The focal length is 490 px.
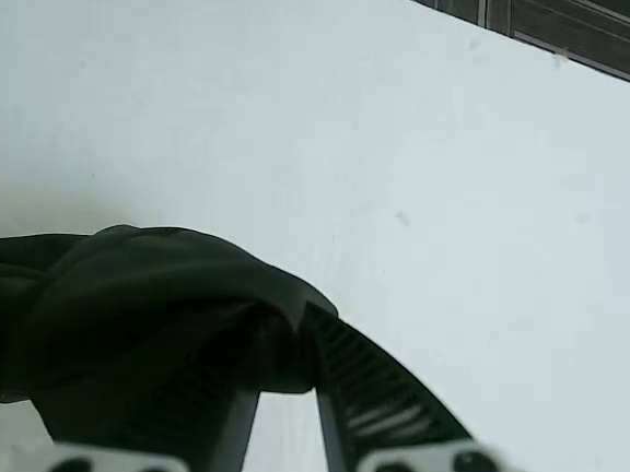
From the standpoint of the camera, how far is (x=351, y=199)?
1.067ft

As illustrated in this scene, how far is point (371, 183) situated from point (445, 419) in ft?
0.832

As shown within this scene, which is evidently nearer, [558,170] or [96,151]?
[96,151]

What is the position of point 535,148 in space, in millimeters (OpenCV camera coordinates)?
(168, -67, 377)

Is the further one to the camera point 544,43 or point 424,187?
point 544,43

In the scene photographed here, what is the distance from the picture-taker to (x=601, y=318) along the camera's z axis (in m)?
0.349

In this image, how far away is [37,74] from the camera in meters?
0.294

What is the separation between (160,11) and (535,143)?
28.4 centimetres

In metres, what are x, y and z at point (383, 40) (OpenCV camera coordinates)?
(0.051, -0.144, 0.368)

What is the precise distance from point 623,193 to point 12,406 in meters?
0.432

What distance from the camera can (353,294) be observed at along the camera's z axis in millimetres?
307

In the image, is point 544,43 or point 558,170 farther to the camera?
point 544,43

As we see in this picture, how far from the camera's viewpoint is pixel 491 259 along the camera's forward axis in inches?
13.38

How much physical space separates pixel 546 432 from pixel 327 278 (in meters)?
0.172

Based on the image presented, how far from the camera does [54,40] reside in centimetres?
30.3

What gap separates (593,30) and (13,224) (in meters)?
1.650

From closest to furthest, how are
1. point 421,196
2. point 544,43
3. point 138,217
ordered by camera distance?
1. point 138,217
2. point 421,196
3. point 544,43

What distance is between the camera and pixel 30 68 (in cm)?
29.4

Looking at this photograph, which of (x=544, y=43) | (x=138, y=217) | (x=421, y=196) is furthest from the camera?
(x=544, y=43)

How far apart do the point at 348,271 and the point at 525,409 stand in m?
0.145

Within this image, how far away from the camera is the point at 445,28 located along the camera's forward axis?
0.386 metres

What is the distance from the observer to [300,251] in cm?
30.6

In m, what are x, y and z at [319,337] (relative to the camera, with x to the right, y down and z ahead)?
(0.001, 0.025, 0.120)
